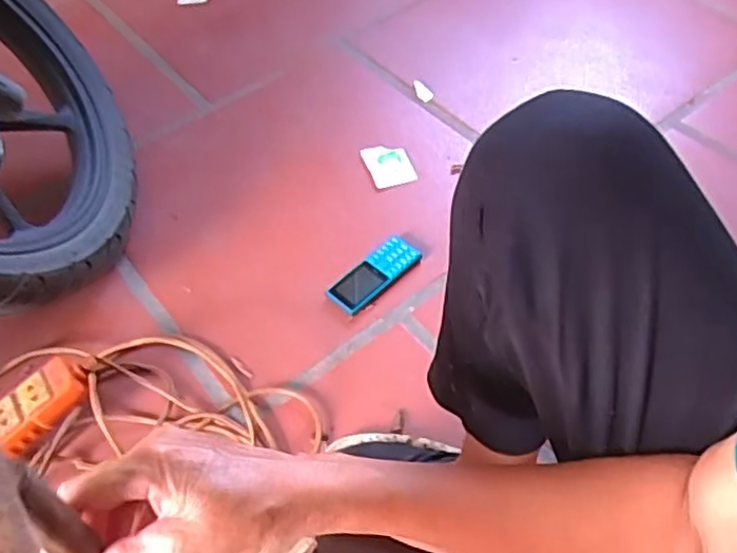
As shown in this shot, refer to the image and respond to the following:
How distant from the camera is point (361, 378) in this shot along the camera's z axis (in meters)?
0.793

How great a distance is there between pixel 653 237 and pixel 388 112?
783 mm

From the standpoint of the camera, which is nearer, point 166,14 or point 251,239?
point 251,239

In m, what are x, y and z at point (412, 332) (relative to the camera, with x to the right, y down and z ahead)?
(0.053, 0.068, 0.832)

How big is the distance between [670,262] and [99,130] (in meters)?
0.822

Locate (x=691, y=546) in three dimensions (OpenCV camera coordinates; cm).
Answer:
(16.0, 13.4, 34.2)

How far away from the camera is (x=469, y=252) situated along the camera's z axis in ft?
1.261

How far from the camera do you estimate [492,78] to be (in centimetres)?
114.0

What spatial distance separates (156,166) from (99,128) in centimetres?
10.7

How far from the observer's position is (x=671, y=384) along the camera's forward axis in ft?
1.176

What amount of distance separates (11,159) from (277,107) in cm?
39.2

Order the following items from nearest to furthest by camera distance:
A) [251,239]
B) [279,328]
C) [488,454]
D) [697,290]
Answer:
1. [697,290]
2. [488,454]
3. [279,328]
4. [251,239]

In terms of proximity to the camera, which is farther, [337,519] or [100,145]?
[100,145]

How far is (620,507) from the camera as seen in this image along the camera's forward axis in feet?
1.144

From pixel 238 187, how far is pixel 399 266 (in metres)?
0.276

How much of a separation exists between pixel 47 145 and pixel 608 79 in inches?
34.05

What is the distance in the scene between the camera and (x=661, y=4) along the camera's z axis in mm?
1199

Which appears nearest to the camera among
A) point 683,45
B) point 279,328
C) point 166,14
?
point 279,328

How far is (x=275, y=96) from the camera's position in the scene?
1116 mm

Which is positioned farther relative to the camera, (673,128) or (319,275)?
(673,128)

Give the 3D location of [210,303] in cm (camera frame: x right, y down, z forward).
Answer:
(-19.8, 3.4, 86.7)

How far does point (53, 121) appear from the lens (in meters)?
0.910

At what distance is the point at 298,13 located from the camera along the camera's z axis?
123.6cm
